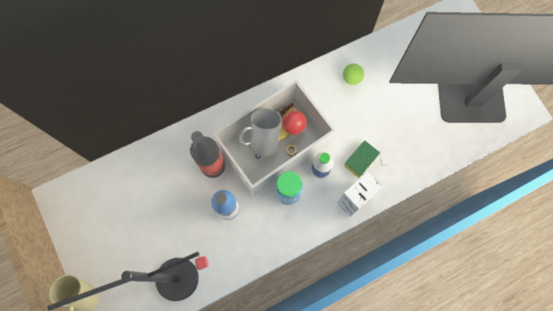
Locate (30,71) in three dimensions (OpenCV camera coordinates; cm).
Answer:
(-77.5, -26.6, 156.4)

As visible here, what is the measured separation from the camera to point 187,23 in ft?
5.628

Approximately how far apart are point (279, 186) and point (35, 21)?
821 millimetres

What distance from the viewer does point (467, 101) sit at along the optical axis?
1515 mm

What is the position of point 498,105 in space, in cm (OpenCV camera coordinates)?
(73.7, -16.6, 153.1)

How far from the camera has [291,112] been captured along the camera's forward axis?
4.706ft

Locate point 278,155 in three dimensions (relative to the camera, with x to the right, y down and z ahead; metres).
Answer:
(0.006, -0.001, 1.496)

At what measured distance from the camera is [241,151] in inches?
59.05

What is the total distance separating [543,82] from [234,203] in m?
1.003

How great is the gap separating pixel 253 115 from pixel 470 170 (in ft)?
4.902

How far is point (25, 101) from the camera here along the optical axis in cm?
169.8

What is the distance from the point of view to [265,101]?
1.419 m

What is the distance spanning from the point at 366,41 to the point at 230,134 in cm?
56.6

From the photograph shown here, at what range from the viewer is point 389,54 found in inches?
62.63

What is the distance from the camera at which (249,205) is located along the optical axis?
4.783 ft

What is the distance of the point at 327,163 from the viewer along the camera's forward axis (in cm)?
136.7
